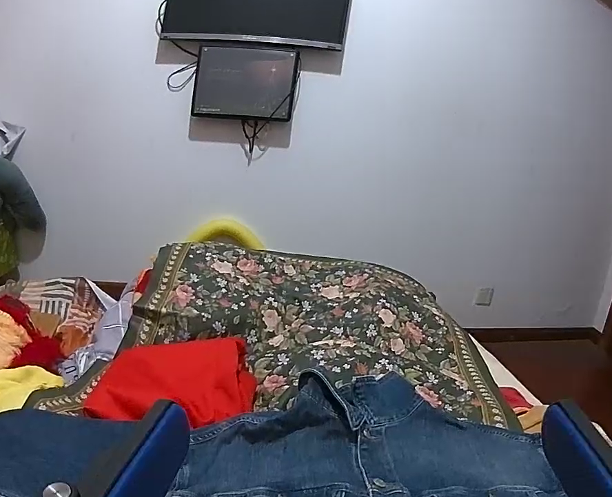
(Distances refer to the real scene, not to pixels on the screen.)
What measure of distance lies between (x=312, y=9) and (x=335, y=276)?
3.664 ft

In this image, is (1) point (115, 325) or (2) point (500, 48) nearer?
(1) point (115, 325)

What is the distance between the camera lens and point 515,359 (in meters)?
1.866

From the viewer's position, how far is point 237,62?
152.8 centimetres

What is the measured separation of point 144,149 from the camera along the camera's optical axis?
5.442 ft

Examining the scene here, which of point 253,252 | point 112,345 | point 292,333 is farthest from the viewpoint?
point 253,252

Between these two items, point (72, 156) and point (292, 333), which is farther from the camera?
point (72, 156)

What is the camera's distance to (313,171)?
175.6 cm

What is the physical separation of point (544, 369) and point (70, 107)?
2.518 m

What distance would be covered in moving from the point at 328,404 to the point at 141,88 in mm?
1558

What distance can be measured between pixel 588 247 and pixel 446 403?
6.392 ft

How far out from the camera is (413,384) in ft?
2.106

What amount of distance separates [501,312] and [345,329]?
1.539 metres

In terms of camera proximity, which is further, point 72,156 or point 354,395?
point 72,156

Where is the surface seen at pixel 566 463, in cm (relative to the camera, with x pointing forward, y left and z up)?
(8.0, -6.4, -5.3)

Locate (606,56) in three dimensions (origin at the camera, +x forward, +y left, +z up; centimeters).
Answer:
(169.6, -157.4, 110.9)

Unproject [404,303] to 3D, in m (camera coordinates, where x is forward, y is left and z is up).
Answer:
(0.955, -0.227, -0.127)

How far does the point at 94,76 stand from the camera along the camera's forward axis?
1546mm

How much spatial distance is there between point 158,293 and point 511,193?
1.692 metres

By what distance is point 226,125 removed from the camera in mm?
1668

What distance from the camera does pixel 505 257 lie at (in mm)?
1952

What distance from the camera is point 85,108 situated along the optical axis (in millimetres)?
1577

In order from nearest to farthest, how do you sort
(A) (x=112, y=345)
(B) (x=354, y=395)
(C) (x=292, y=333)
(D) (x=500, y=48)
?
(B) (x=354, y=395) < (A) (x=112, y=345) < (C) (x=292, y=333) < (D) (x=500, y=48)
